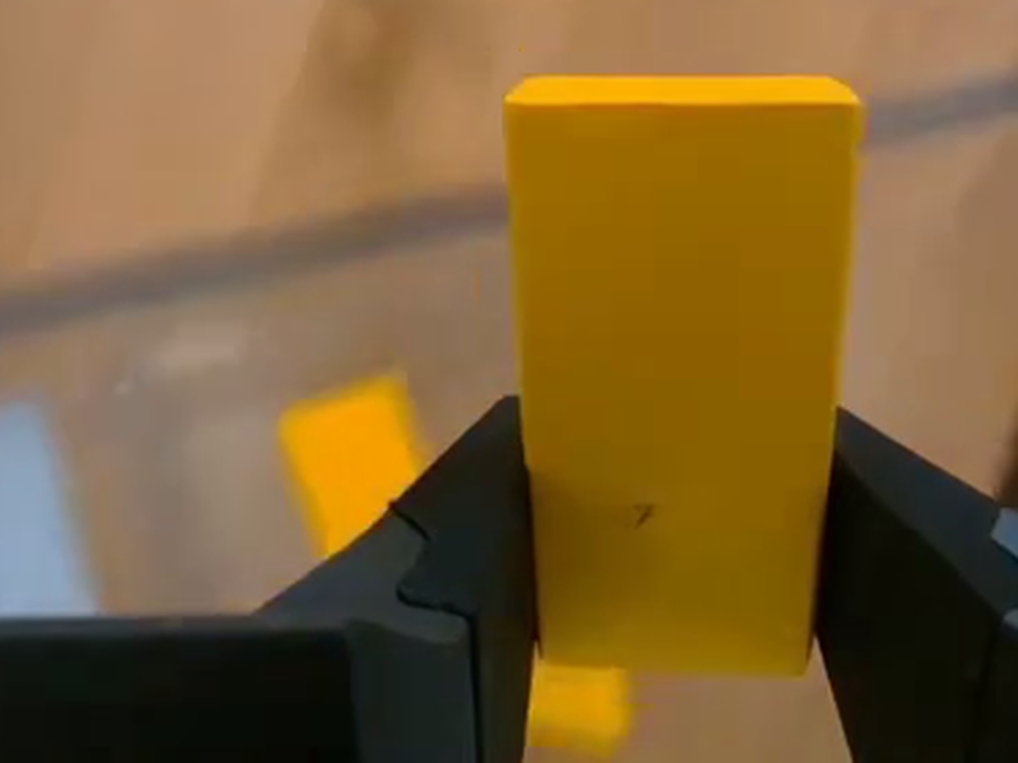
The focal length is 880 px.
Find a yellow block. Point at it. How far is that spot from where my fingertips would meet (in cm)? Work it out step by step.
Where the fingertips would meet: at (657, 441), depth ~ 11.0 cm
Yellow block: at (680, 172), depth ~ 7.5 cm
Ahead = object depth - fingertip depth = 7.5 - 11.0 = -3.5 cm
Right of the fingertips ~ -0.1 cm
Down from the fingertips ~ -2.9 cm
Total distance = sqrt(ahead**2 + right**2 + down**2) = sqrt((-3.5)**2 + (-0.1)**2 + (-2.9)**2) = 4.5 cm
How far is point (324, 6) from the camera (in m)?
0.22
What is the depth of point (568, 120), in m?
0.07
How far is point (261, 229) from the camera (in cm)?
21.9
